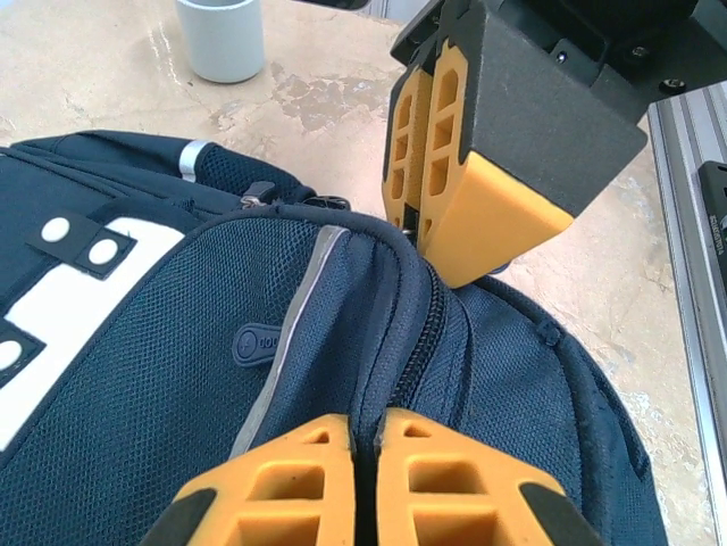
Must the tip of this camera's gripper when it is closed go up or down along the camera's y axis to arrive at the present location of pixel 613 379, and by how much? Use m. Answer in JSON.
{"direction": "down", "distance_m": 0.037}

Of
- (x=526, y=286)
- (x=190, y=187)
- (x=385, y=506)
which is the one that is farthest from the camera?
(x=526, y=286)

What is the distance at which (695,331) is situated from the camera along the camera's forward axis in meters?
0.314

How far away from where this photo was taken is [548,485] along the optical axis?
6.2 cm

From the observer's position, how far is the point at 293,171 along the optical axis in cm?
37.2

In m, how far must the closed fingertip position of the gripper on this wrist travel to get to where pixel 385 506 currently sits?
0.035

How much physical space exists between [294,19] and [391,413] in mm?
547

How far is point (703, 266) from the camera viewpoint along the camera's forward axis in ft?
1.149

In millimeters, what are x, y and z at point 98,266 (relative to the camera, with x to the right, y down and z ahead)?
(-126, -2, 212)

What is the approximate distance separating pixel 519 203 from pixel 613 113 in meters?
0.038

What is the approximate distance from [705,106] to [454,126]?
1.772 feet

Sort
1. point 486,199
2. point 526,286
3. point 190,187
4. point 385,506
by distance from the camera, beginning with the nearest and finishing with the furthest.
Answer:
1. point 385,506
2. point 486,199
3. point 190,187
4. point 526,286

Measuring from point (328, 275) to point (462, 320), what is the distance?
37 millimetres

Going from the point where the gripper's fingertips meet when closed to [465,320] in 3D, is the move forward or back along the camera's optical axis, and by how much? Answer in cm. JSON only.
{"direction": "forward", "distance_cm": 2.3}

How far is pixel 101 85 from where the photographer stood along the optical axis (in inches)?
16.47

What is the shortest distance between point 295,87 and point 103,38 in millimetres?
218

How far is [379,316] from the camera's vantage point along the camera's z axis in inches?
3.94

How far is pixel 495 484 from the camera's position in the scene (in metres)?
0.063

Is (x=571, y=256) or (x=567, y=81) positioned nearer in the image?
(x=567, y=81)

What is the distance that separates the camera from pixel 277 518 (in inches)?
2.30

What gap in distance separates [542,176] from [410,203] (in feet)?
0.137

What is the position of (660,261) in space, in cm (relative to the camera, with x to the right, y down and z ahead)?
(24.0, -0.7, 34.8)

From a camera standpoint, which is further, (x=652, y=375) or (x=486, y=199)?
(x=652, y=375)

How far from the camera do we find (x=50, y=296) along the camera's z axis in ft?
0.676

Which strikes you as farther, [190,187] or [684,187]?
[684,187]

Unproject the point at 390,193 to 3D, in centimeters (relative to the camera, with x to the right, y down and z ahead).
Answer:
(1.1, -2.6, 15.4)

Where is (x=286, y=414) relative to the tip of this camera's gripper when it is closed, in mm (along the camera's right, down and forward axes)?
(-18, 0, 12)
